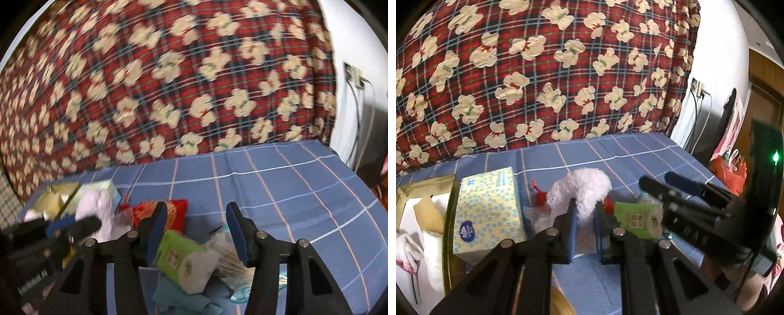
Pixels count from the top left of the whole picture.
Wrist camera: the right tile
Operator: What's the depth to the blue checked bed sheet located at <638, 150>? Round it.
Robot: 41 centimetres
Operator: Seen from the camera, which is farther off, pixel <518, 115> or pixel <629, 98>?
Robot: Pixel <629, 98>
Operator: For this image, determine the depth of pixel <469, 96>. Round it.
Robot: 21 centimetres
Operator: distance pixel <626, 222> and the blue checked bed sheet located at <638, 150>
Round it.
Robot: 28 centimetres
